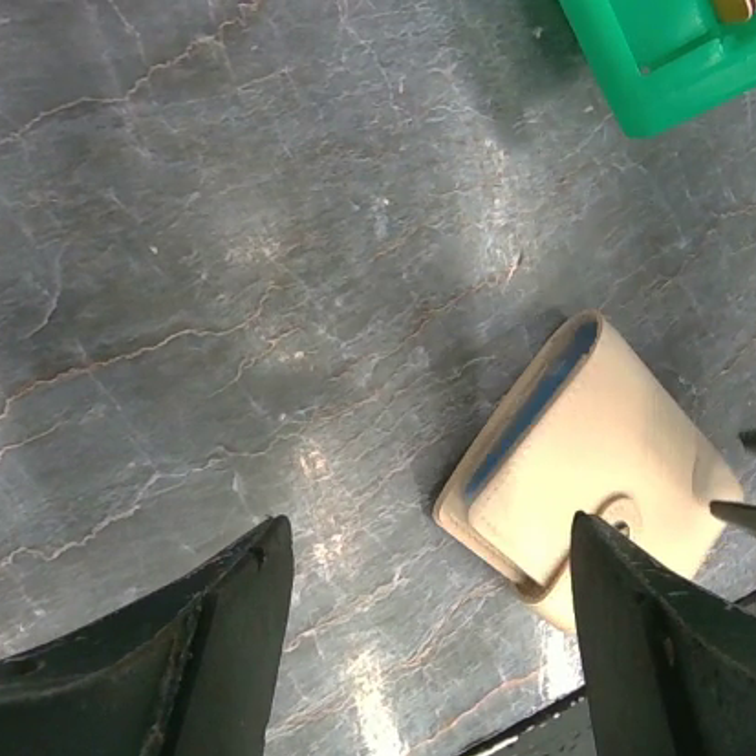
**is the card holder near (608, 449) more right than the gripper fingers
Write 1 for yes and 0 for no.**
1

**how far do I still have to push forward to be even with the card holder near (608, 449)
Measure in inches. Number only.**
2.2

